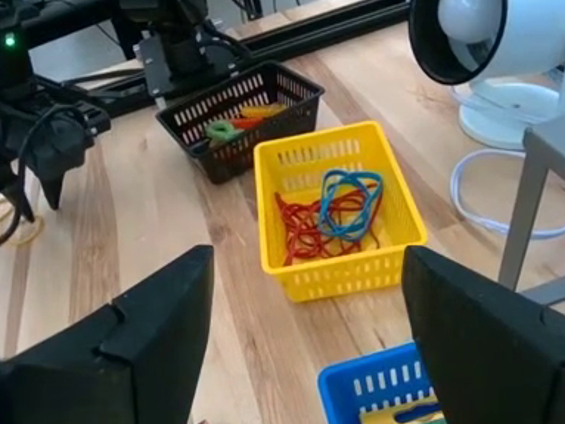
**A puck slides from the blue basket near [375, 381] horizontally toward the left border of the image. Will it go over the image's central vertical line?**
yes

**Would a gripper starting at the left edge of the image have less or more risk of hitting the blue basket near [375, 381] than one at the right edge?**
less

